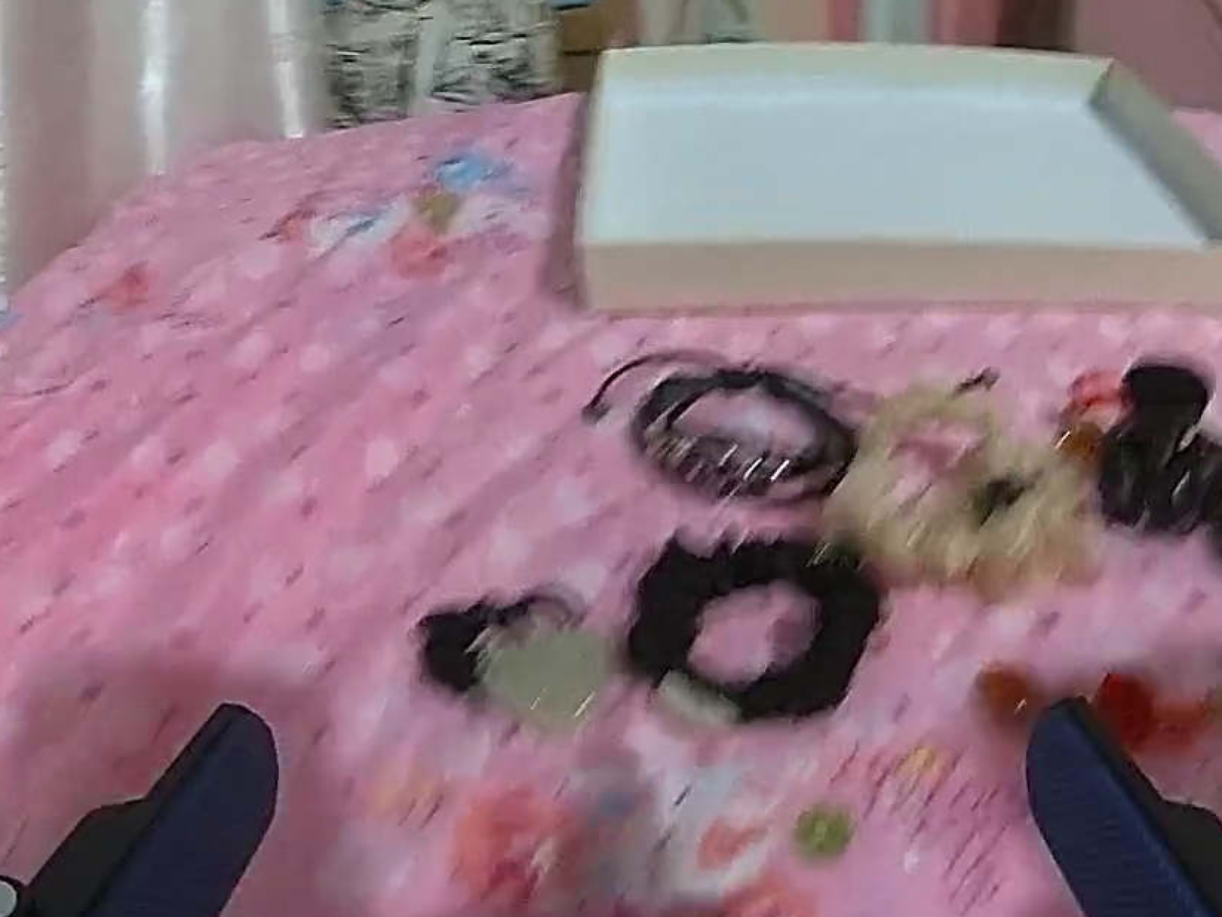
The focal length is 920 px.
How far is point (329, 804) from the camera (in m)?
0.215
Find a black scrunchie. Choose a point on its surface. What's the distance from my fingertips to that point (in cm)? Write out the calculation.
Where the fingertips would meet: pixel (642, 697), depth ≈ 13.1 cm
Black scrunchie: pixel (684, 585), depth ≈ 25.4 cm
Forward = object depth − fingertip depth = 25.4 − 13.1 = 12.3 cm
Right of the fingertips ≈ 1.1 cm
Down from the fingertips ≈ 0.1 cm
Straight-line distance = √(forward² + right² + down²) = √(12.3² + 1.1² + 0.1²) = 12.3 cm
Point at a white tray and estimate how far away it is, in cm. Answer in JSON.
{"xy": [740, 177], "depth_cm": 45.1}
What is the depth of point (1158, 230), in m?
0.405
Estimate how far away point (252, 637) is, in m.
0.252
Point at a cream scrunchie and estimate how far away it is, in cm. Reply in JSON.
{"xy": [997, 524], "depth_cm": 24.6}
